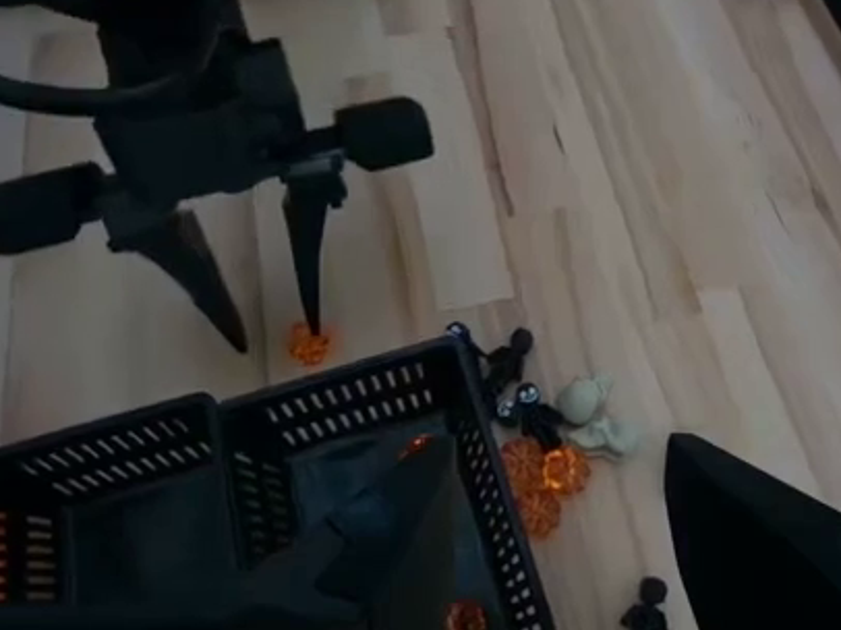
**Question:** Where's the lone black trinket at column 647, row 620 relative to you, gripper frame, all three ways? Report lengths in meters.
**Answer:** 0.056 m right, 0.159 m down and 0.139 m forward from the fingertips.

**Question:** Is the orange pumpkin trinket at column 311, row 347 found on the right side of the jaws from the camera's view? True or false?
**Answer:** False

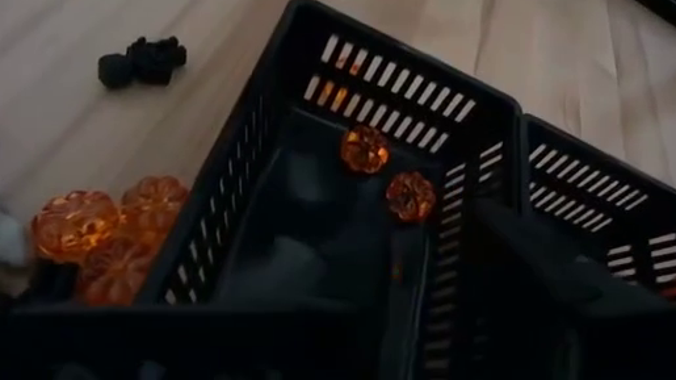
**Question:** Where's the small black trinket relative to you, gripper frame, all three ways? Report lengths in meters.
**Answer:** 0.121 m left, 0.029 m up and 0.084 m forward from the fingertips.

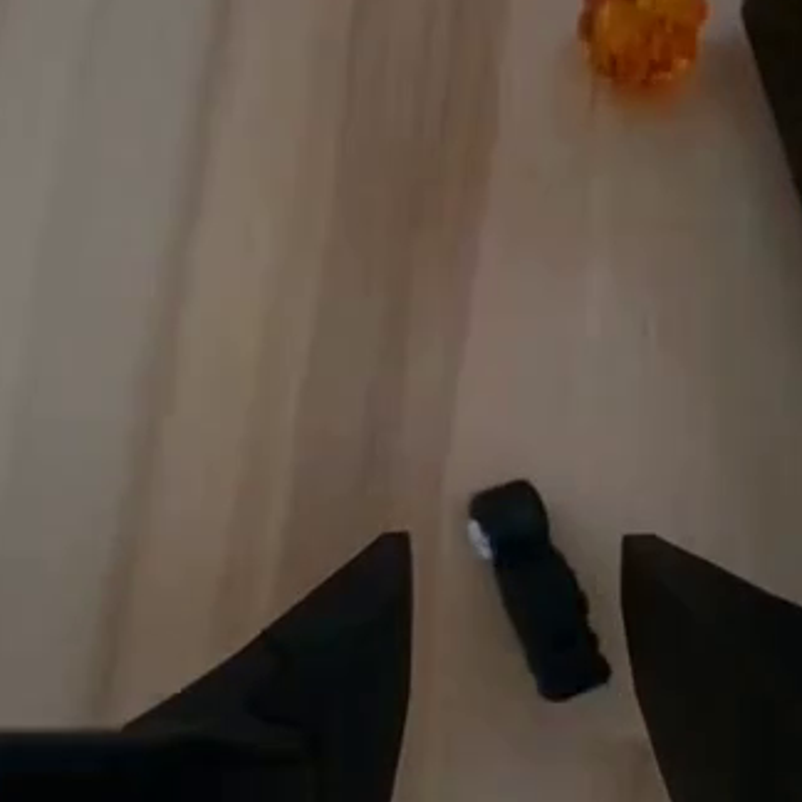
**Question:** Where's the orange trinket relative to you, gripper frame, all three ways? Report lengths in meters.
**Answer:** 0.021 m right, 0.075 m up and 0.061 m forward from the fingertips.

